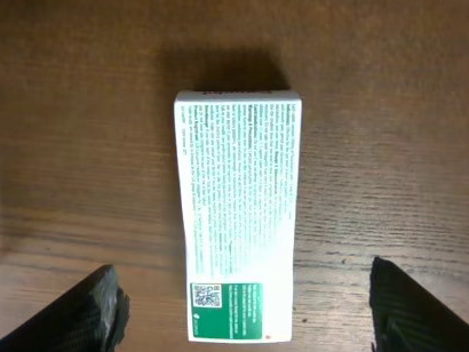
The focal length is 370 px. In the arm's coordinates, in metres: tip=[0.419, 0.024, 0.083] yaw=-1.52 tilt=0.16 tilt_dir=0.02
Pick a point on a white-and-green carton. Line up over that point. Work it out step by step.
White-and-green carton: pixel (237, 127)
Spot straight below the gripper: (229, 190)
Error right in the image ≈ 0.003 m
Error up in the image ≈ 0.027 m
Image right, in the arm's axes = (cos(yaw), sin(yaw)) = (cos(-1.52), sin(-1.52)) = (0.051, -0.999)
Image up, in the arm's axes = (-sin(yaw), cos(yaw)) = (0.999, 0.051)
Move = error right · image right + error up · image up = 0.003 · (0.051, -0.999) + 0.027 · (0.999, 0.051) = (0.027, -0.002) m
Goal = tip + move = (0.419, 0.024) + (0.027, -0.002) = (0.446, 0.022) m
Length of the move = √(0.027² + (-0.002)²) = 0.027 m
Lined up before moving (within 0.02 m)? 0.027 ≥ 0.02, so no
